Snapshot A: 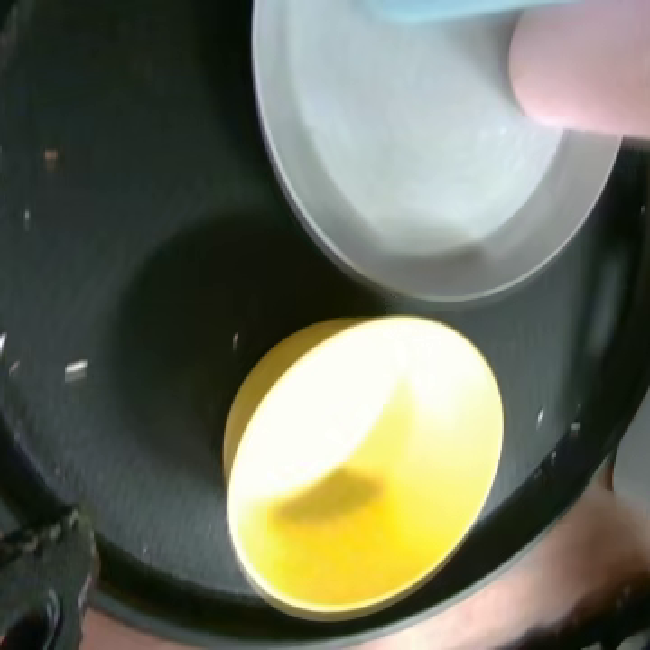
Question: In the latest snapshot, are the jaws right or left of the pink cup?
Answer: left

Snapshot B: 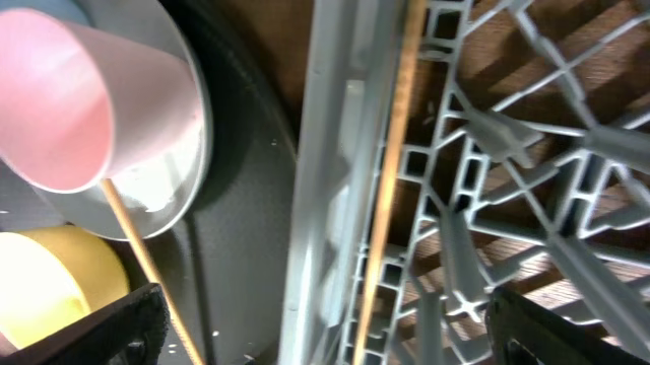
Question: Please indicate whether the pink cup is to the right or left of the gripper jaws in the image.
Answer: left

